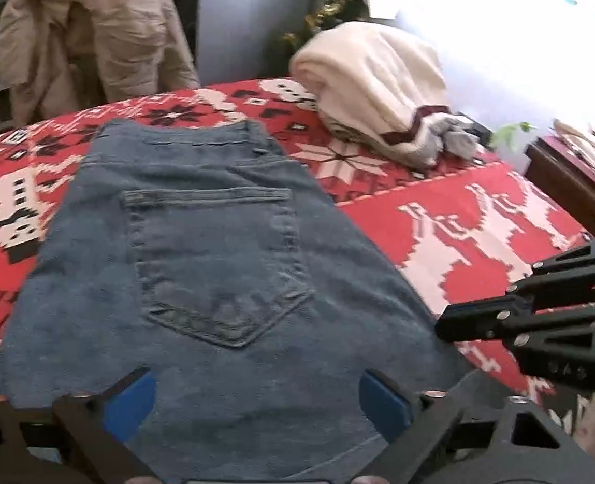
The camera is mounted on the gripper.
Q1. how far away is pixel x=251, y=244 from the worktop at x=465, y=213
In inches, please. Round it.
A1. That's roughly 9 in.

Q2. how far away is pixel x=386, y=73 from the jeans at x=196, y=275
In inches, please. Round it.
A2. That's roughly 12 in.

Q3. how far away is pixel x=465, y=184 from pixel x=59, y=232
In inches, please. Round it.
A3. That's roughly 15 in.

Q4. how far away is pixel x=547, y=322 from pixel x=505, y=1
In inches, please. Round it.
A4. That's roughly 43 in.

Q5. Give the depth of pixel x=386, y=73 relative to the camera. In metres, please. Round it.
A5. I'd say 0.39 m.

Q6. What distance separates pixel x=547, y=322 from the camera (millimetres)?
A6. The camera is 148 mm from pixel x=547, y=322.

